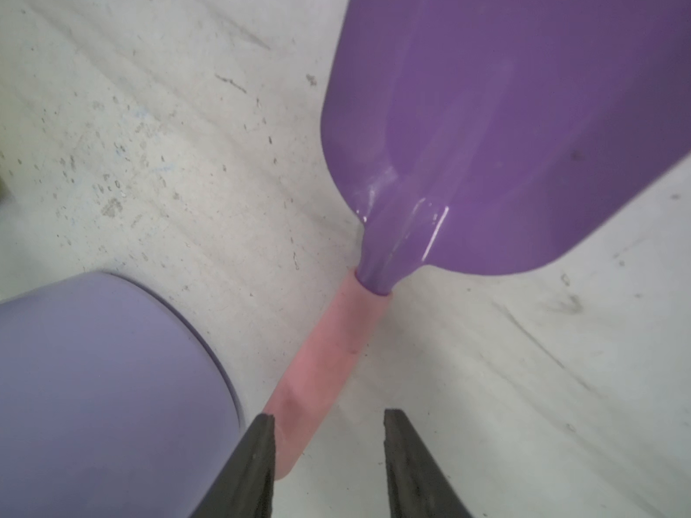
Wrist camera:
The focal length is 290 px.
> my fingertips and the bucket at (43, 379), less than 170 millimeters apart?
yes
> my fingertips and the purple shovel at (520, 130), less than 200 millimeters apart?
yes
